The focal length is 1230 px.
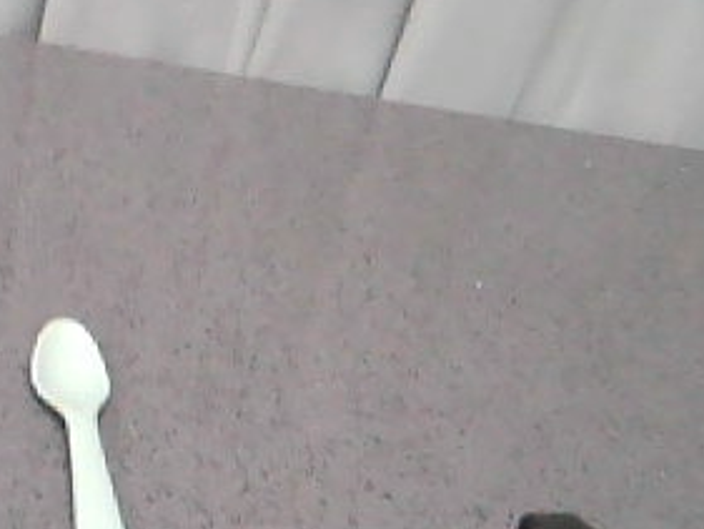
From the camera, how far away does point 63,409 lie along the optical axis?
19.25 inches

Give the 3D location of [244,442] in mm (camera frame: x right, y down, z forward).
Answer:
(-46, 76, 518)

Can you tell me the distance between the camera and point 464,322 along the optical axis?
0.64 metres

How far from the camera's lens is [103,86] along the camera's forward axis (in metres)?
0.72

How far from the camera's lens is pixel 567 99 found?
87.7 centimetres

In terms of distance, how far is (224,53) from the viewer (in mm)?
788

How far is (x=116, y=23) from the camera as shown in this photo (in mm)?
752

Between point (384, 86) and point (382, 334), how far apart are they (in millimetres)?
265

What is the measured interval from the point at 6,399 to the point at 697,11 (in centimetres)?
57.1

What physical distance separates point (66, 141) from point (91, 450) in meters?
0.24

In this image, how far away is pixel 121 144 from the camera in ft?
2.23

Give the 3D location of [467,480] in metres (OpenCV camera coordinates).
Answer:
(0.050, 0.095, 0.543)

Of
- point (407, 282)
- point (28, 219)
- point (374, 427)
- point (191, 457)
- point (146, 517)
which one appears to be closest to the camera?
point (146, 517)

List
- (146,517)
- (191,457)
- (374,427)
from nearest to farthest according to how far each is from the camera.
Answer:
1. (146,517)
2. (191,457)
3. (374,427)

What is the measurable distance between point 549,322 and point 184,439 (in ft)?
0.79

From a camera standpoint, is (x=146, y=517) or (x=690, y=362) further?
(x=690, y=362)

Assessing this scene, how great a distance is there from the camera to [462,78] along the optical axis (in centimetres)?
83.1

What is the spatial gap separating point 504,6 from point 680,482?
34.7cm

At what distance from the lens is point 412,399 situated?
0.58m

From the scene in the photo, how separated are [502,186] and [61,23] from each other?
288 millimetres

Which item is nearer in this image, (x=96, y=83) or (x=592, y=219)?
(x=96, y=83)

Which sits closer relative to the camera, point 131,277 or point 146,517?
point 146,517

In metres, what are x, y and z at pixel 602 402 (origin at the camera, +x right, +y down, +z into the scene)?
(0.124, 0.069, 0.622)
